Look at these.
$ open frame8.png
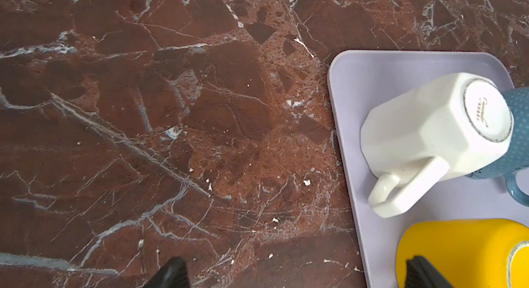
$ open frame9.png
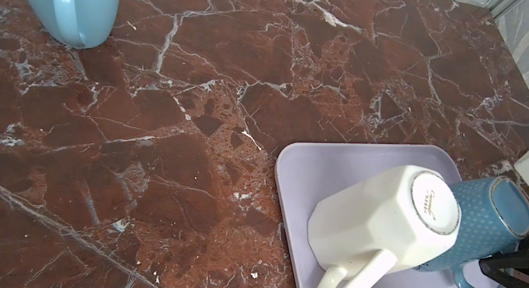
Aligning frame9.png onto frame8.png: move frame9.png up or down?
Up.
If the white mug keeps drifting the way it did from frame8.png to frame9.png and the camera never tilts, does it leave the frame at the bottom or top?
Bottom.
